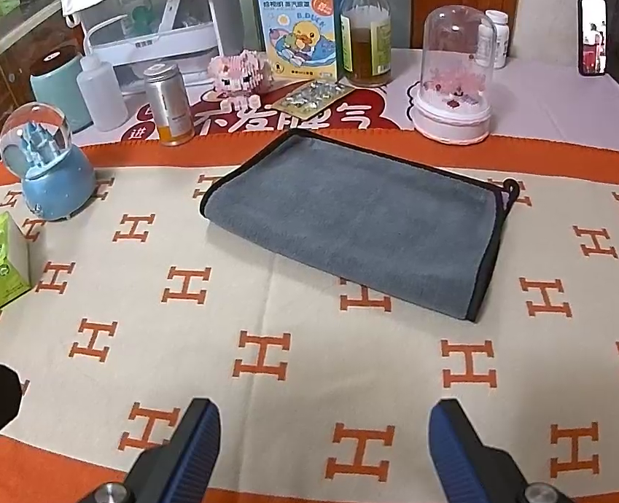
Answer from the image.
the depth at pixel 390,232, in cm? 43.5 cm
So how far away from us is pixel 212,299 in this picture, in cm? 41.2 cm
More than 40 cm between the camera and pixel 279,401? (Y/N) N
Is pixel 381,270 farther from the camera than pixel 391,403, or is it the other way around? pixel 381,270
